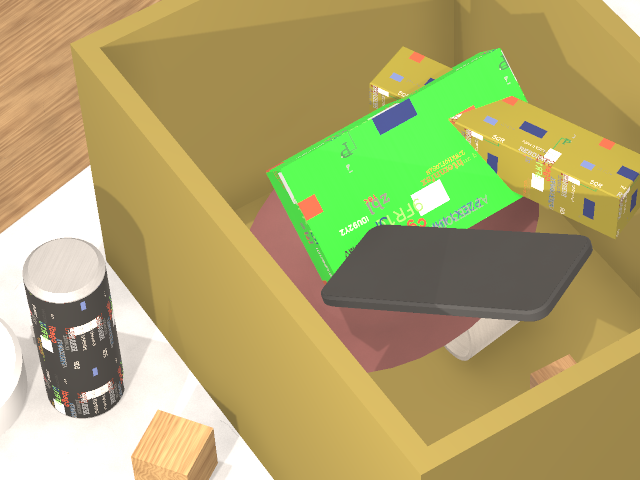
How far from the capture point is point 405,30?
5.943 feet

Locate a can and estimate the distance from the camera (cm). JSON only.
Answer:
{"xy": [74, 327], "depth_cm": 165.1}

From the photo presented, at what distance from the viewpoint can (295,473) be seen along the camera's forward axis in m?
1.644

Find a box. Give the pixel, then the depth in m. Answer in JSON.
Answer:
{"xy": [398, 166], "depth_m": 1.643}

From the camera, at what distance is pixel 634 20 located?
1.946m

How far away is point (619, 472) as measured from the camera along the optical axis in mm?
1561

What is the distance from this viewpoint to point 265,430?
1659mm

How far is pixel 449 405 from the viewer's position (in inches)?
67.85

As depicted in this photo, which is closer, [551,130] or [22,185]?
[551,130]

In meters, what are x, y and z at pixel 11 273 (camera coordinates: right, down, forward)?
(-0.216, 0.023, 1.815)

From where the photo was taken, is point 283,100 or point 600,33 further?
point 283,100

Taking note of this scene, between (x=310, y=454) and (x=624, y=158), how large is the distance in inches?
10.68

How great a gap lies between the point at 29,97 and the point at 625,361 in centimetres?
155.6

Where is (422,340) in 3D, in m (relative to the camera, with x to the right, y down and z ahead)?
(0.066, 0.065, 1.665)

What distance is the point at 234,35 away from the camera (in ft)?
5.616

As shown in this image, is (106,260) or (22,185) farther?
(22,185)

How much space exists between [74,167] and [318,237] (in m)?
1.261

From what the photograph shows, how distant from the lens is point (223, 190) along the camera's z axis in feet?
5.960

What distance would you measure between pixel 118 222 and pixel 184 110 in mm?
88
